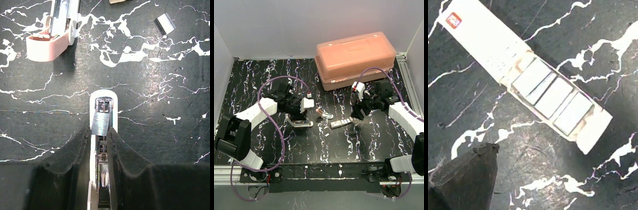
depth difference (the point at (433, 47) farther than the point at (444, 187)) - 16.4 cm
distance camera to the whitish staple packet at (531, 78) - 23.8 cm
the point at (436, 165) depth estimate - 26.9 cm
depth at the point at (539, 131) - 25.1 cm
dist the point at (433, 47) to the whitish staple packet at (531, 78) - 7.5 cm
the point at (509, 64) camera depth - 23.6 cm
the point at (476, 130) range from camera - 26.2 cm
